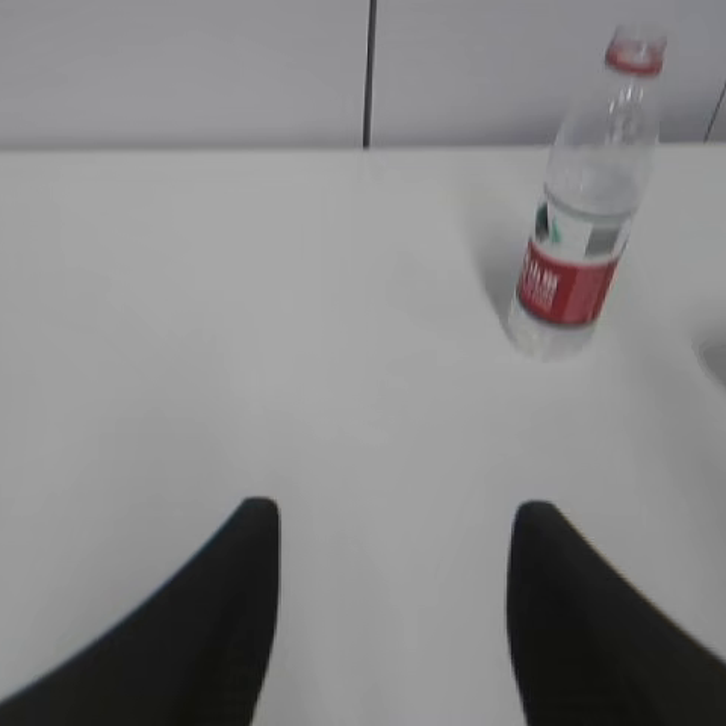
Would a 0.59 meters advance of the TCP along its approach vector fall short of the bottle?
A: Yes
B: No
B
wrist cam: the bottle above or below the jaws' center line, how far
0.007 meters up.
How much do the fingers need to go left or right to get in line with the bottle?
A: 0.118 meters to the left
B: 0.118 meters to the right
B
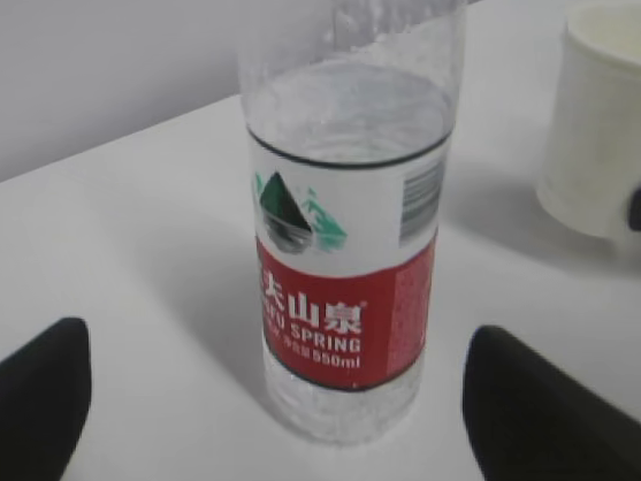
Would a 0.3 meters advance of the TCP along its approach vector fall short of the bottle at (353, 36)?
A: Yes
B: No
A
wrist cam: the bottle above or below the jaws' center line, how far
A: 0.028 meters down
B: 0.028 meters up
B
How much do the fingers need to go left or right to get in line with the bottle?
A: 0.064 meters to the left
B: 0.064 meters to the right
B
